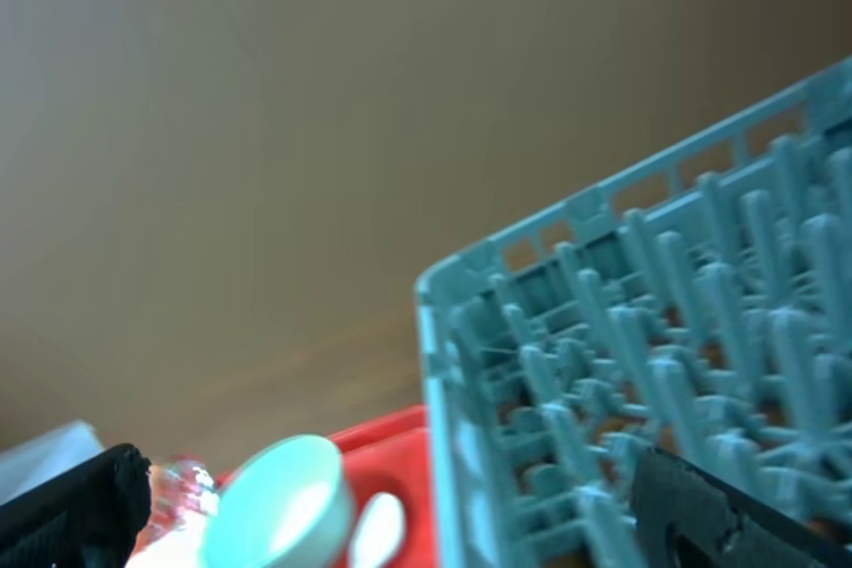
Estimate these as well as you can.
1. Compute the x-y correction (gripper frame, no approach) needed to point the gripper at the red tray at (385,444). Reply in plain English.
It's 0.005 m left and 0.233 m down in the gripper's frame.
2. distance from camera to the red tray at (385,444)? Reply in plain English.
0.432 m.
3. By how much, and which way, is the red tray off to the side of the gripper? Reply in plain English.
It comes to 0.005 m left.
